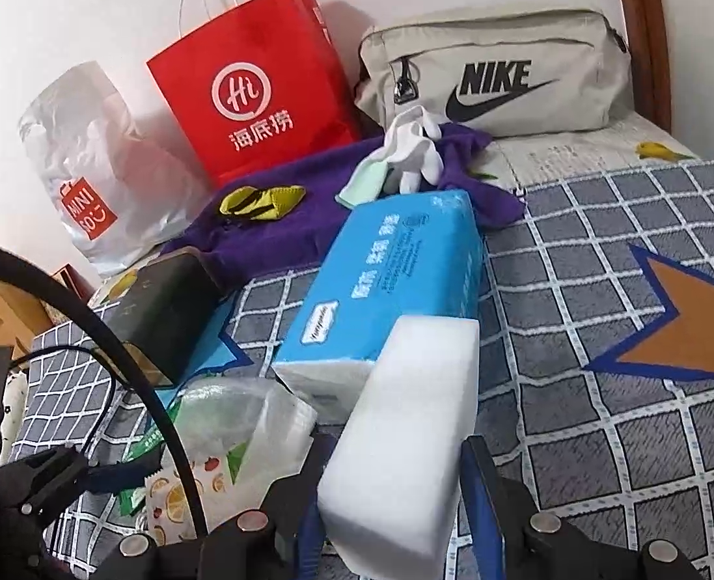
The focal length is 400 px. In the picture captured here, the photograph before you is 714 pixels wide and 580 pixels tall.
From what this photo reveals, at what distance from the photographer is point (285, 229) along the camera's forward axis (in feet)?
1.427

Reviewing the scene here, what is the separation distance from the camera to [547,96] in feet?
1.327

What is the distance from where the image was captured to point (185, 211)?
568 mm

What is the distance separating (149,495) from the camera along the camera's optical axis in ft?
0.634

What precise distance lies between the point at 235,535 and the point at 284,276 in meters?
0.310

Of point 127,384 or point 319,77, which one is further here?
point 319,77

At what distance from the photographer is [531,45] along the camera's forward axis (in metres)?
0.392

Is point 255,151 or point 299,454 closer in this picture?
point 299,454

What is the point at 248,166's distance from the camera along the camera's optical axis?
22.02 inches

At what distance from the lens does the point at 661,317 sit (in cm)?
18.9

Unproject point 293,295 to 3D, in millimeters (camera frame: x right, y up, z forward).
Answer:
(-55, -4, 342)

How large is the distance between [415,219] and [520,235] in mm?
99

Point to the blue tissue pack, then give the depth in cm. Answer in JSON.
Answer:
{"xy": [392, 280], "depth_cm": 20.7}

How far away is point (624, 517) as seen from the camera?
116mm

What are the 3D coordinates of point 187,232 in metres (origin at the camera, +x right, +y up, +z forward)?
(-0.216, 0.077, 0.475)

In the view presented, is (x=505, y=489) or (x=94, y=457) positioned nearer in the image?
(x=505, y=489)

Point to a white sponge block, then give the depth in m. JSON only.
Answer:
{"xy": [405, 449], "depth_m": 0.091}

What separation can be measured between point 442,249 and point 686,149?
386mm

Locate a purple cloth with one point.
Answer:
[288,221]

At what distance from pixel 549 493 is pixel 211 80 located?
57.7cm
